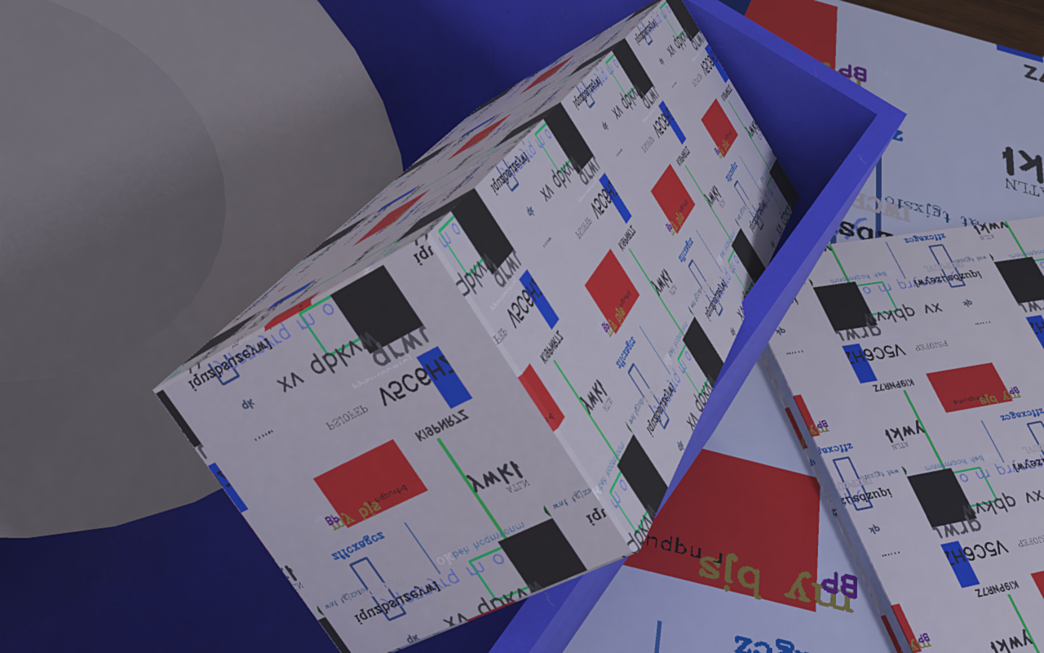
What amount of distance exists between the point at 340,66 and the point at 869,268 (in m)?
0.260

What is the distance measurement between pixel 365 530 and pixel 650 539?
0.248 meters

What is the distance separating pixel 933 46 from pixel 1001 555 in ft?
0.889

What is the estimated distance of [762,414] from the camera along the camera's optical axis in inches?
22.74

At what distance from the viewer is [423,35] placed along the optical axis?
50.8cm

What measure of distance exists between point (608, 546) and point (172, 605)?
23.5 cm

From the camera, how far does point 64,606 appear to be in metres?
0.473

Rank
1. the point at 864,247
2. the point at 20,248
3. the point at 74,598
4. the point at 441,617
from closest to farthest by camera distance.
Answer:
the point at 441,617 < the point at 20,248 < the point at 74,598 < the point at 864,247

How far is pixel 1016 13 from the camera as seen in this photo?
69.57 inches

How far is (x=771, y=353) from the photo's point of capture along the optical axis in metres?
0.588

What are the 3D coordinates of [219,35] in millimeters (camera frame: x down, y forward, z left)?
(-84, 449, 87)

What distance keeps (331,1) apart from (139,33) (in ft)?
0.306

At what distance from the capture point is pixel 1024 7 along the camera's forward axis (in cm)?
175.9

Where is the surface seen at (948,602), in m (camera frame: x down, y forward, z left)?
(0.095, 0.536, -0.147)

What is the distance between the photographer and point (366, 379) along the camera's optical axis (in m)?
0.287

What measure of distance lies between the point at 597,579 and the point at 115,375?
0.440 ft

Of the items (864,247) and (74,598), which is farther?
(864,247)

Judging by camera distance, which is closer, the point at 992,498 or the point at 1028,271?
the point at 992,498

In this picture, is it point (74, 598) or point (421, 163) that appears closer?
point (421, 163)

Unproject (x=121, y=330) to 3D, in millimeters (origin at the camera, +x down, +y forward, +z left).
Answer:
(1, 393, 101)

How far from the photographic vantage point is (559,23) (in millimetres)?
473

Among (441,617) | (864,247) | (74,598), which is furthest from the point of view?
(864,247)

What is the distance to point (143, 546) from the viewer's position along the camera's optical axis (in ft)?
1.608
